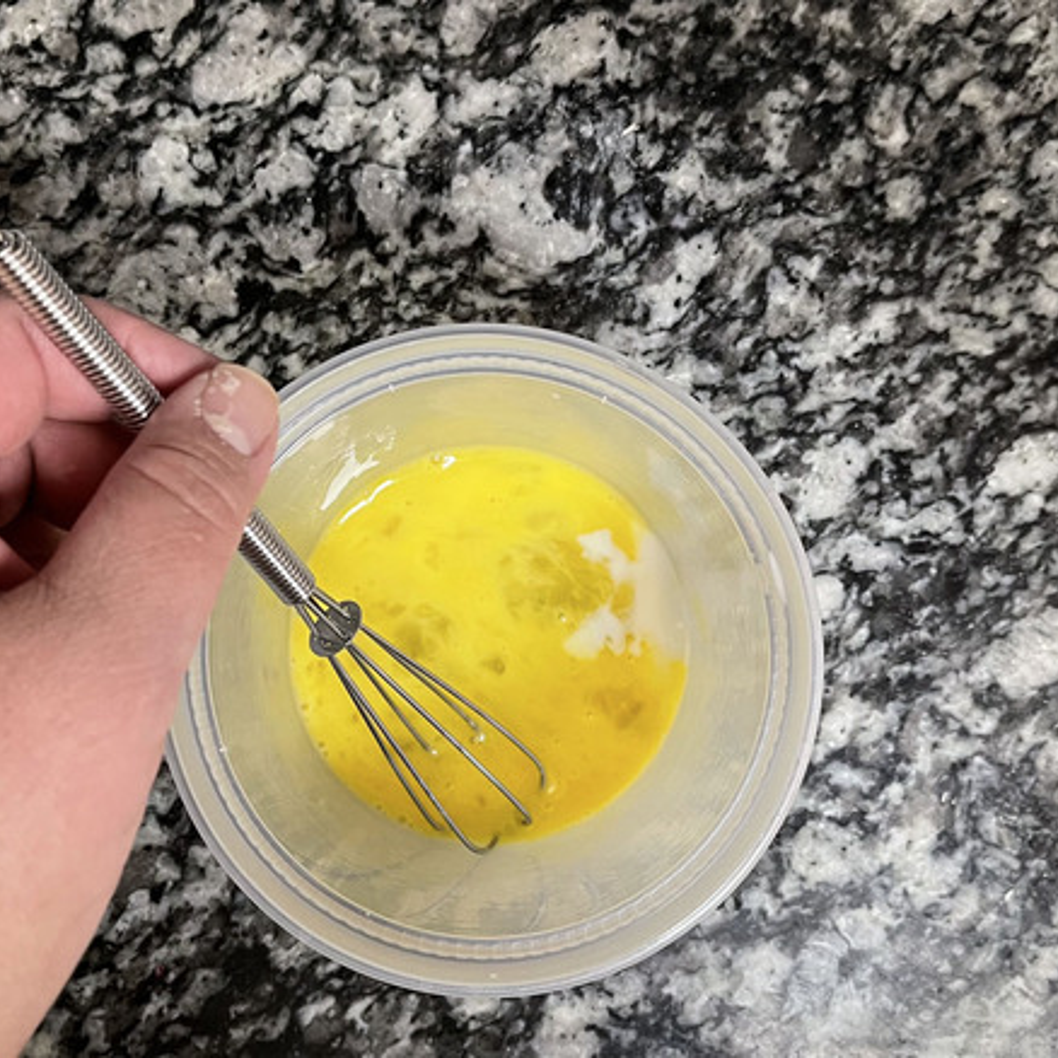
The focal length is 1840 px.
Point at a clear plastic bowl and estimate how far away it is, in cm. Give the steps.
Position in the image: (602, 853)
Edges: (394, 984), (631, 365)
Span in pixels = √((631 − 394)² + (984 − 365)²) = 663 px
Physical span ≈ 12.8 cm
Distance = focal length × physical span / span in pixels = 1840 × 12.8 / 663 = 35.5 cm
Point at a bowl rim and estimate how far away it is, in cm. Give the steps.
Position in the image: (682, 885)
Edges: (320, 952), (774, 489)
Span in pixels = √((774 − 320)² + (952 − 489)²) = 648 px
Physical span ≈ 12.2 cm
Distance = focal length × physical span / span in pixels = 1840 × 12.2 / 648 = 34.6 cm
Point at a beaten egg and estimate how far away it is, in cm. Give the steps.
Position in the image: (503, 631)
Edges: (411, 462), (595, 810)
Span in pixels = √((595 − 411)² + (810 − 462)²) = 394 px
Physical span ≈ 8.0 cm
Distance = focal length × physical span / span in pixels = 1840 × 8.0 / 394 = 37.4 cm
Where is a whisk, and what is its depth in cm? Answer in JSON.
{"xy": [259, 535], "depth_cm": 31.2}
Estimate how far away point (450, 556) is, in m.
0.373
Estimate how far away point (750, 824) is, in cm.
34.8
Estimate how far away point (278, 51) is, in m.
0.376
